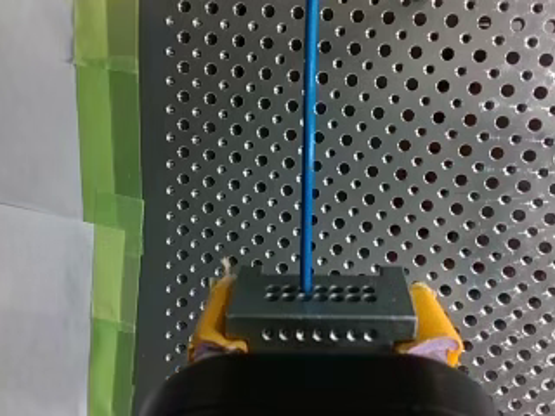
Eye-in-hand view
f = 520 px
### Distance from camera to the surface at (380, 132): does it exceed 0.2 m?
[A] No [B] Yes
B

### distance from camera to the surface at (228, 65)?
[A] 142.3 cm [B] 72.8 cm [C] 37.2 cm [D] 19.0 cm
C

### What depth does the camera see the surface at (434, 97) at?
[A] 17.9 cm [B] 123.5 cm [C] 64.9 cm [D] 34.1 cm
D

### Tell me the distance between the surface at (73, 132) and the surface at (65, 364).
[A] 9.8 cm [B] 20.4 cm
B

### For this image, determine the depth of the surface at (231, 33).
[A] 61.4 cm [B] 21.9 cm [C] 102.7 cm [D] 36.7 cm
D

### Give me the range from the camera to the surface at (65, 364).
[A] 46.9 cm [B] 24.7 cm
A

